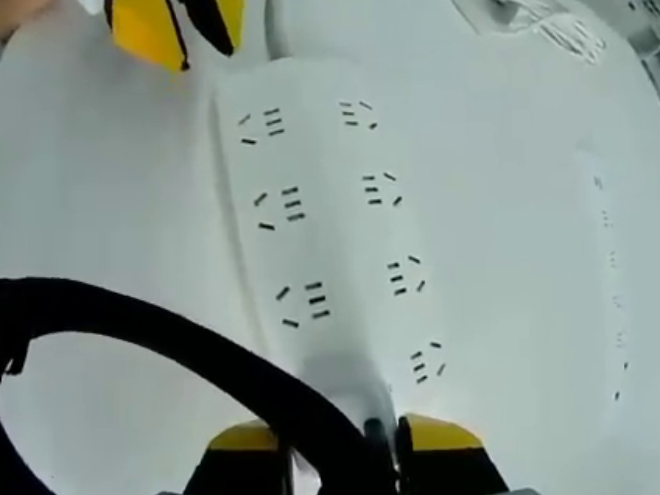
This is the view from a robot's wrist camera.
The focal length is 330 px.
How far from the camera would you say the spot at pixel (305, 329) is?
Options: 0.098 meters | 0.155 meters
0.155 meters
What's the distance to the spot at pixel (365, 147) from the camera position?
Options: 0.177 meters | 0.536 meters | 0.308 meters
0.177 meters
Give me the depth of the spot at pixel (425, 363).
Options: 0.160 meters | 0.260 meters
0.160 meters
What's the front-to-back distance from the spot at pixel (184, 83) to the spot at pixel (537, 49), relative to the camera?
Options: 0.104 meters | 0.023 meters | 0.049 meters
0.104 meters
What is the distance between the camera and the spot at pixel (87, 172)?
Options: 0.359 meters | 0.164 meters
0.164 meters
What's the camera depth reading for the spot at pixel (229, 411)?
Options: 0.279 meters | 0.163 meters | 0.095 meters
0.163 meters
